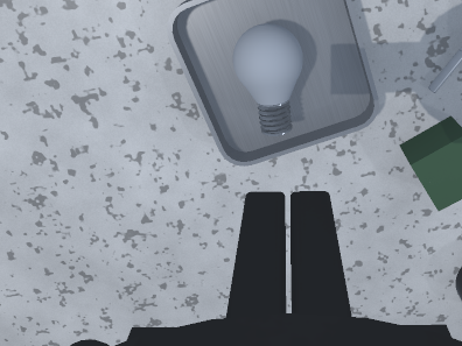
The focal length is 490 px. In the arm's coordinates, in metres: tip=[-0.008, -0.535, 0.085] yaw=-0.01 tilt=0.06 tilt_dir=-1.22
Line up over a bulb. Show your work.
Bulb: at (270, 72)
Going straight down, the gripper lands at: (280, 61)
Offset right in the image ≈ -0.005 m
Offset up in the image ≈ -0.005 m
Image right, in the arm's axes = (cos(yaw), sin(yaw)) = (cos(-0.01), sin(-0.01)) = (1.000, -0.010)
Image up, in the arm's axes = (-sin(yaw), cos(yaw)) = (0.010, 1.000)
Move = offset right × image right + offset up × image up = -0.005 × (1.000, -0.010) + (-0.005) × (0.010, 1.000) = (-0.005, -0.005) m
Target = tip + move = (-0.008, -0.535) + (-0.005, -0.005) = (-0.013, -0.540) m
Length of the move = √((-0.005)² + (-0.005)²) = 0.007 m
Lined up before the move (within 0.02 m)? 0.007 < 0.02, so yes
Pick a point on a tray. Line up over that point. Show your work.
Tray: at (326, 47)
Going straight down, the gripper lands at: (280, 61)
Offset right in the image ≈ 0.024 m
Offset up in the image ≈ -0.001 m
Image right, in the arm's axes = (cos(yaw), sin(yaw)) = (cos(-0.01), sin(-0.01)) = (1.000, -0.010)
Image up, in the arm's axes = (-sin(yaw), cos(yaw)) = (0.010, 1.000)
Move = offset right × image right + offset up × image up = 0.024 × (1.000, -0.010) + (-0.001) × (0.010, 1.000) = (0.024, -0.001) m
Target = tip + move = (-0.008, -0.535) + (0.024, -0.001) = (0.016, -0.536) m
Length of the move = √(0.024² + (-0.001)²) = 0.024 m
Lined up before the move (within 0.02 m)? 0.024 ≥ 0.02, so no
